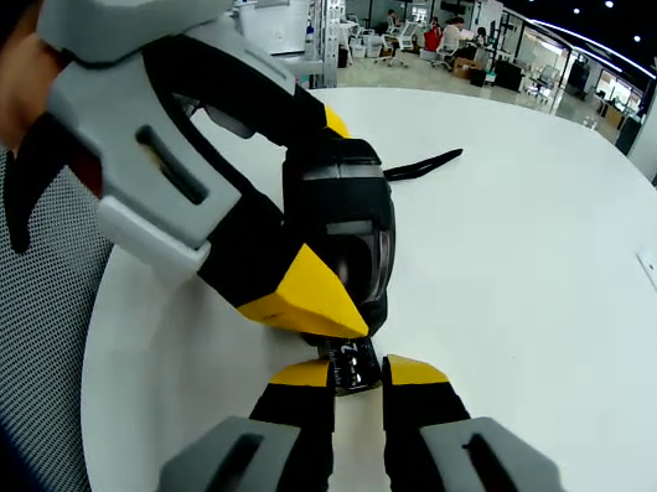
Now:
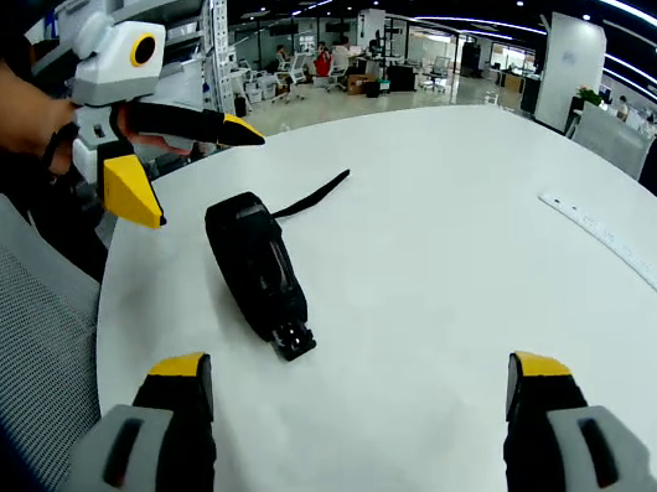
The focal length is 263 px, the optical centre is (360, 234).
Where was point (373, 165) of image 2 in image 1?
[487, 155]
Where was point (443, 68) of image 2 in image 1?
[550, 79]
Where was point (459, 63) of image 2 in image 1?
[566, 79]
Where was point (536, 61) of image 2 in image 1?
[641, 102]
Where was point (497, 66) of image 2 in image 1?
[602, 94]
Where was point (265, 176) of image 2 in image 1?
[363, 128]
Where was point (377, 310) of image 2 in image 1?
[465, 342]
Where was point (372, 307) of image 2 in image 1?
[460, 337]
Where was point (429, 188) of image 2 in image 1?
[543, 204]
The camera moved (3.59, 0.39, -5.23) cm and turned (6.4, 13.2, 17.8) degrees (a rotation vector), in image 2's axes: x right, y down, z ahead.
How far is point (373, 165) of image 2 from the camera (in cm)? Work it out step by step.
Same point in image 1: (487, 155)
Lens distortion: too large to triangulate
Depth ≈ 38.2 cm
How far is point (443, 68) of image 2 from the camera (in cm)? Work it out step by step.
Same point in image 1: (550, 79)
Lens distortion: too large to triangulate
Depth ≈ 432.2 cm
